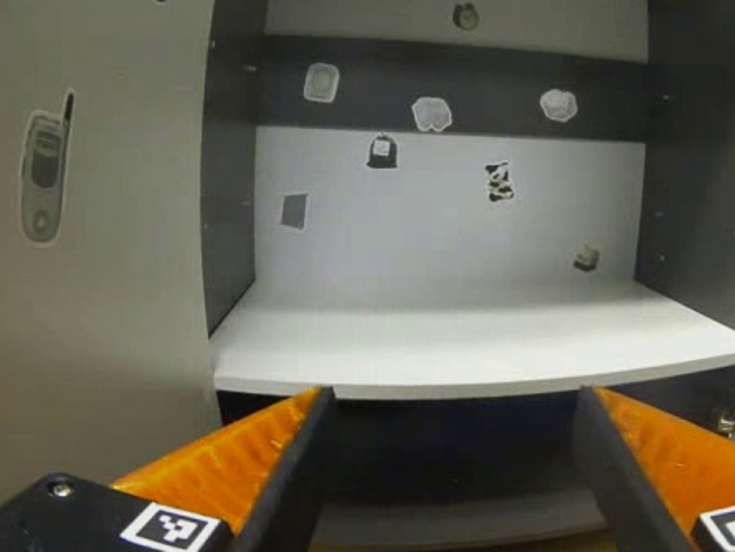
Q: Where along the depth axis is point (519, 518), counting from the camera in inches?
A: 17.1 inches
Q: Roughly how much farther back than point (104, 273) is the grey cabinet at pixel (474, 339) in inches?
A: 9.8 inches
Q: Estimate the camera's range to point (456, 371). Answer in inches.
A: 15.5 inches
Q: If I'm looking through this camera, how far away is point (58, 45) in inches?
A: 5.9 inches
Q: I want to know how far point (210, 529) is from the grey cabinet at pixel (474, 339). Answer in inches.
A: 15.6 inches
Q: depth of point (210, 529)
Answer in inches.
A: 3.3 inches
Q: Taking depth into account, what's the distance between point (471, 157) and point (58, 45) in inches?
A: 19.9 inches
